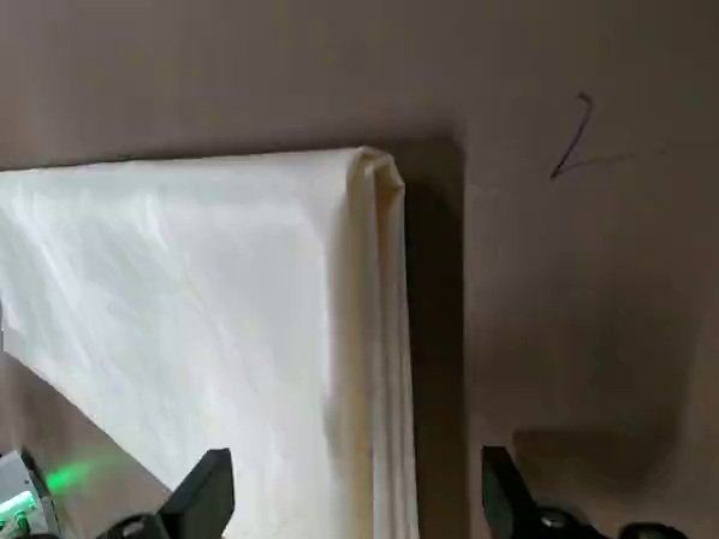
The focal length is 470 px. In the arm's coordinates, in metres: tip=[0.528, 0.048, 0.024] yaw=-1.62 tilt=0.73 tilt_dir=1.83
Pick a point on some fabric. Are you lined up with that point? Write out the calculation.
Fabric: pixel (212, 301)
Where the gripper would land, going straight down: (360, 453)
Gap right in the image ≈ -0.091 m
Gap up in the image ≈ 0.035 m
Image right, in the arm's axes = (cos(yaw), sin(yaw)) = (cos(-1.62), sin(-1.62)) = (-0.049, -0.999)
Image up, in the arm's axes = (-sin(yaw), cos(yaw)) = (0.999, -0.049)
Move = gap right * image right + gap up * image up = -0.091 * (-0.049, -0.999) + 0.035 * (0.999, -0.049) = (0.039, 0.089) m
Target = tip + move = (0.528, 0.048) + (0.039, 0.089) = (0.567, 0.137) m
Length of the move = sqrt(0.039^2 + 0.089^2) = 0.097 m
Lined up (within 0.02 m)? 0.097 >= 0.02, so no
